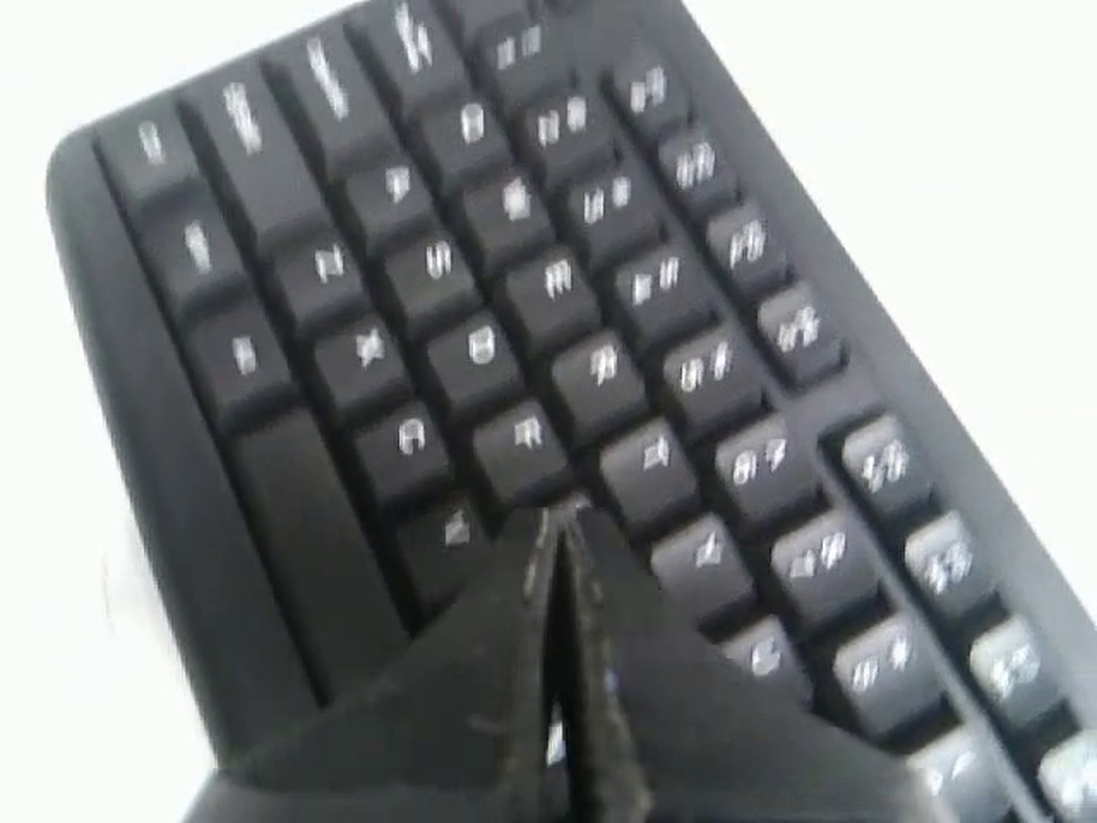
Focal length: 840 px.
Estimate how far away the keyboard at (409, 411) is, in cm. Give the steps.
Physical size ≈ 15.9 cm
Opposite edges: (107, 411), (950, 411)
Size in pixels = 950 − 107 = 843 px
Depth = focal length × physical size / size in pixels = 840 × 15.9 / 843 = 15.8 cm
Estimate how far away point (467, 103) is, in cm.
17.4
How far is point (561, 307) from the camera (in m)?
0.160
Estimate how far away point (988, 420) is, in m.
0.180
